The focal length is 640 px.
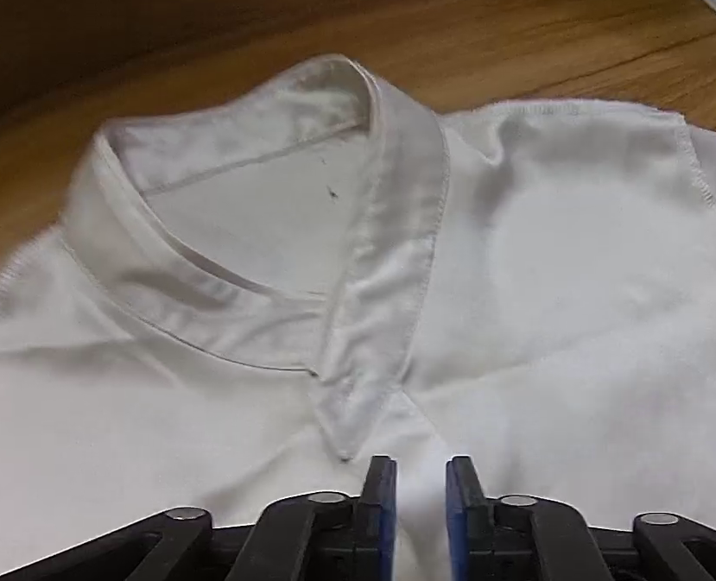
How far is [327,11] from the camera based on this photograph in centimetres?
33.3

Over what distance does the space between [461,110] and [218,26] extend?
0.433 feet

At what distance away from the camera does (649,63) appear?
34.9 cm

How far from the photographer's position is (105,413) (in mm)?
210

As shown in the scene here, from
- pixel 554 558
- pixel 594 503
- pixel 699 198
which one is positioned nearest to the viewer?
pixel 554 558

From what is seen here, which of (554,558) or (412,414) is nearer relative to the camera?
(554,558)

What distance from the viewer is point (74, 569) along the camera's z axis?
76 mm

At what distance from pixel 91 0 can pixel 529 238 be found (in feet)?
0.728

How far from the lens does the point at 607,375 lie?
23.6cm

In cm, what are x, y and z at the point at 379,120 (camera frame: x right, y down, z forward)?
(0.8, -6.9, 25.6)

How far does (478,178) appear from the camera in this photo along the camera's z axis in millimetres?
266

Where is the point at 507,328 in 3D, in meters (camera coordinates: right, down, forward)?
(0.056, 0.014, 0.239)

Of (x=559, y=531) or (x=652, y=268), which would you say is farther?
(x=652, y=268)

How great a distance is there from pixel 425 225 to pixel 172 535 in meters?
0.187

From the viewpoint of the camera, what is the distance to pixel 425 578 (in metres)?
0.191

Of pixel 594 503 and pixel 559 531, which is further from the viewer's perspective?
pixel 594 503

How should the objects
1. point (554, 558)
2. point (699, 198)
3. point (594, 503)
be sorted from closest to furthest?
point (554, 558) < point (594, 503) < point (699, 198)

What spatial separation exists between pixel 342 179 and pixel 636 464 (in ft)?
0.536

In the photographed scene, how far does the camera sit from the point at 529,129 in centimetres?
28.5

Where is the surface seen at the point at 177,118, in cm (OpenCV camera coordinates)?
(-8.3, -7.8, 27.9)

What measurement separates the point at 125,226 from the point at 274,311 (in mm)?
65

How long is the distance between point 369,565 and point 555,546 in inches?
1.19

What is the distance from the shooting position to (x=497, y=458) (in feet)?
0.705
